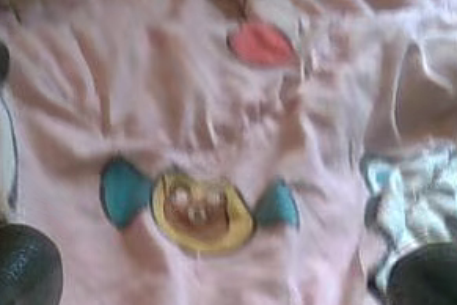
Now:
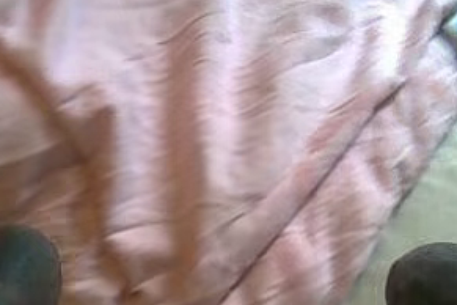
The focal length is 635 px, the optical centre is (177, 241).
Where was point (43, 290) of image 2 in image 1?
on the gripper
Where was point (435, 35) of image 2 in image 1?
[365, 294]
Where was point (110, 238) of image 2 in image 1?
out of view
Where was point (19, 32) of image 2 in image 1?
out of view
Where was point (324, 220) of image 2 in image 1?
out of view
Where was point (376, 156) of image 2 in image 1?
out of view
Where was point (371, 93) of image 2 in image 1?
out of view
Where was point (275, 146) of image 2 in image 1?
out of view
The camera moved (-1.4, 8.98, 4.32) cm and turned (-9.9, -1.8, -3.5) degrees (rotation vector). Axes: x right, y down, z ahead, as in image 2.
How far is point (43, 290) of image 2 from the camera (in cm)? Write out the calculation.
In image 1: it moves with the camera, so can't triangulate
Depth by eye ≈ 9.3 cm
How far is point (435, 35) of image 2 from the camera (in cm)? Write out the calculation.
In image 1: (365, 294)
Lens distortion: small
With the camera's turn undone = (365, 294) rotated by (9.9, 1.8, 3.5) degrees = (386, 196)
Parallax in y = 196 - 35 = 161 px
Pixels from centre = 196 - 241 = -45 px
Depth = (focal length * move down - pixels from centre * move ahead) / parallax = (635 * 8.98 - (-45) * 4.32) / 161 = (5702.3 - (-194.4)) / 161 = 5896.7 / 161 = 36.6 cm
